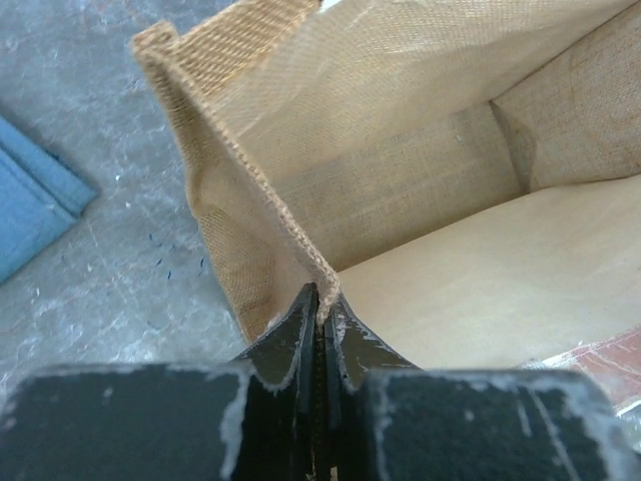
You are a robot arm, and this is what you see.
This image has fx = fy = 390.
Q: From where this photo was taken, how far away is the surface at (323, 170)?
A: About 346 mm.
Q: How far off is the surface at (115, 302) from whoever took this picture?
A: About 311 mm.
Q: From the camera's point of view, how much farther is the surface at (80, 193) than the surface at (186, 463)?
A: About 266 mm.
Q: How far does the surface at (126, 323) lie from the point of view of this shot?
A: About 312 mm.
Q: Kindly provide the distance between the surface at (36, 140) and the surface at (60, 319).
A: About 143 mm.
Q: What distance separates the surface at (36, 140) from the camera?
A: About 308 mm.
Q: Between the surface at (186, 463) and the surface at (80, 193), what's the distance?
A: About 324 mm.
